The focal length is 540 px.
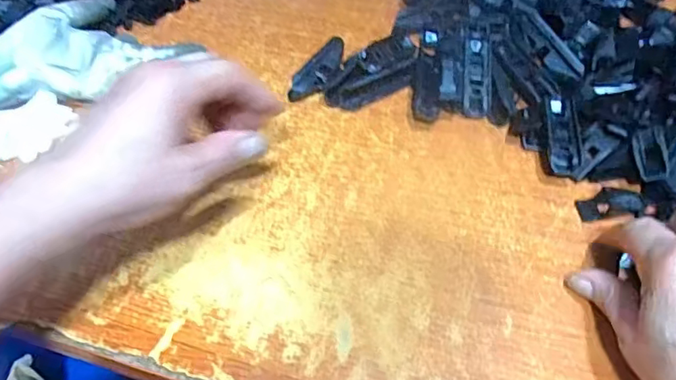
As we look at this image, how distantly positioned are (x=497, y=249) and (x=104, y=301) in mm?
246

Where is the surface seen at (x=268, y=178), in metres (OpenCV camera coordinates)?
(-0.050, -0.008, 0.391)

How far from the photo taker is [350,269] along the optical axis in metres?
0.34

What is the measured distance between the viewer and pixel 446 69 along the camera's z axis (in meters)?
0.41

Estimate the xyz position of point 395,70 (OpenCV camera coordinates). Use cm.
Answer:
(4.6, -9.5, 43.4)

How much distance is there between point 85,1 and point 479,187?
381mm

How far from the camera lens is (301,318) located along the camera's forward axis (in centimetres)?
32.1

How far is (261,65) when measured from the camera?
0.48 meters

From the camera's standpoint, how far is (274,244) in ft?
1.16

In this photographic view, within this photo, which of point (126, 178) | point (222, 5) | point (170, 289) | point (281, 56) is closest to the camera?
point (126, 178)

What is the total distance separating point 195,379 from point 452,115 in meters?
0.27

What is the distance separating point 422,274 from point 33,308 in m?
0.24

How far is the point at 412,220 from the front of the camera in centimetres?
36.3

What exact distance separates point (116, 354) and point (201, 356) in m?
0.05

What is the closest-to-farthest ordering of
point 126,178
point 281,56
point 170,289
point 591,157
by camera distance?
point 126,178
point 170,289
point 591,157
point 281,56

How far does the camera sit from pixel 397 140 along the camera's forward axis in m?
0.41

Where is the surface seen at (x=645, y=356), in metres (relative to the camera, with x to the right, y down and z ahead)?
(0.146, 0.079, 0.257)

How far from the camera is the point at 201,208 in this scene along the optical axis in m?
0.37

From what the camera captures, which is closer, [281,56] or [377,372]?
[377,372]

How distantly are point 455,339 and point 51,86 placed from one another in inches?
14.31

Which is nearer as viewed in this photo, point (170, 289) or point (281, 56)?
point (170, 289)

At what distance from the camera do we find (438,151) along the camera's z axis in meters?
0.40

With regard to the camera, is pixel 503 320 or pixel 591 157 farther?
pixel 591 157
